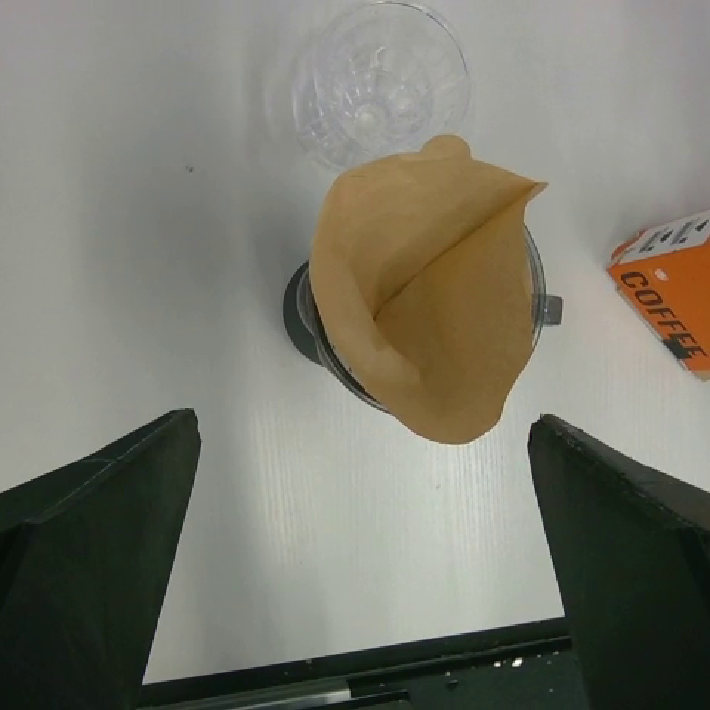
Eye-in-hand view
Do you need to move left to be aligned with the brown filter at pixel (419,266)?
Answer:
no
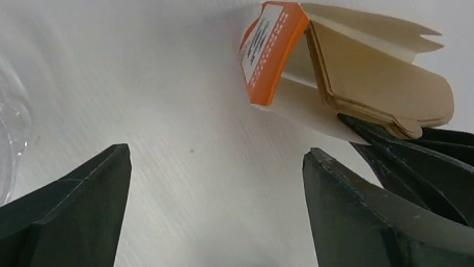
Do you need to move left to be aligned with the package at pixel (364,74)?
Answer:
no
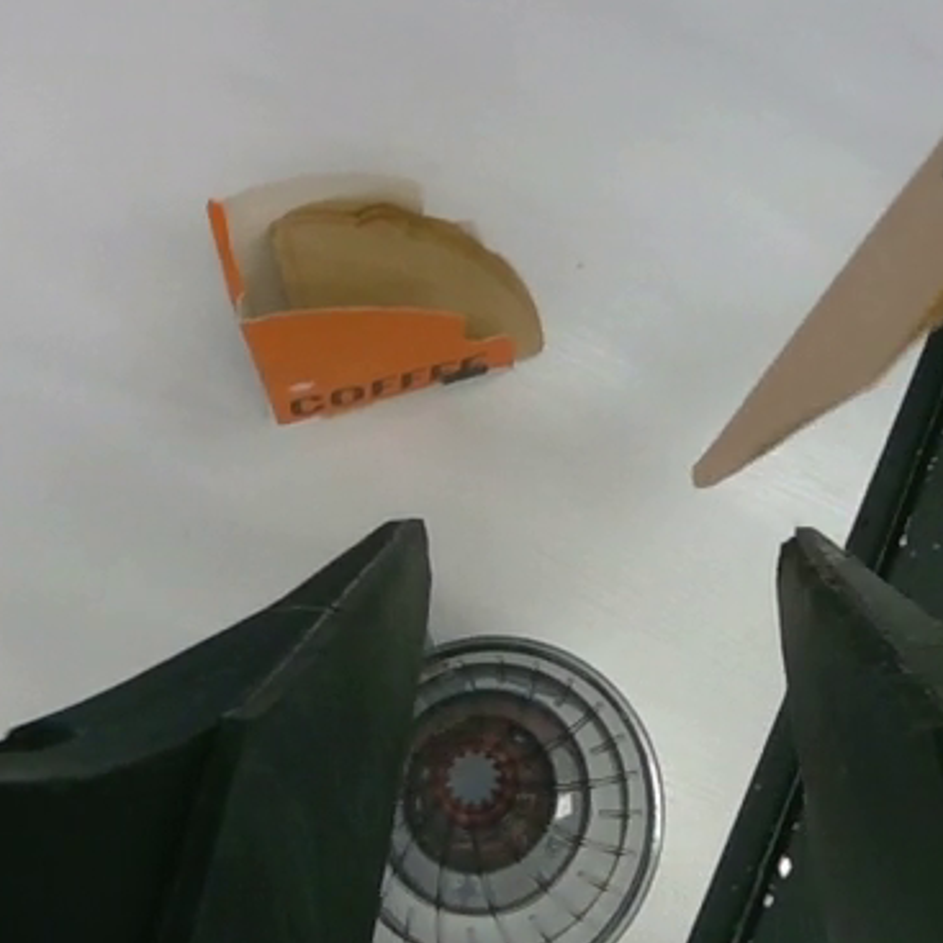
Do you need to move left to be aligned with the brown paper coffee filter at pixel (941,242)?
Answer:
no
